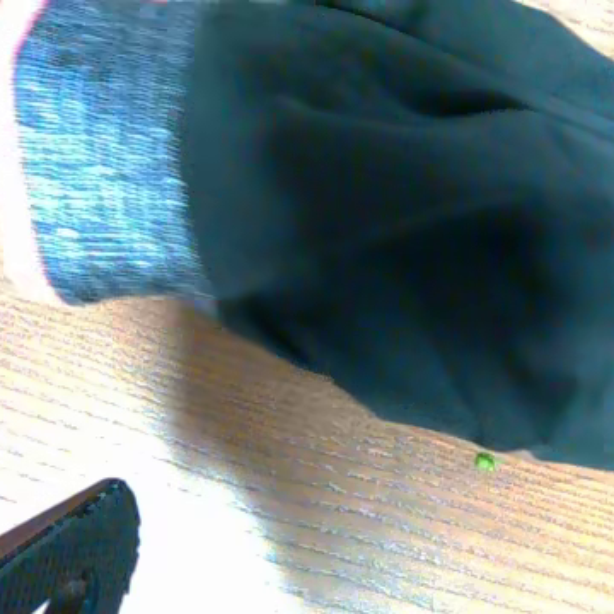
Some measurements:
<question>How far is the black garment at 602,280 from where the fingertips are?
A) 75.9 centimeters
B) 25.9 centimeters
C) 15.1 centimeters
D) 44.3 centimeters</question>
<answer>C)</answer>
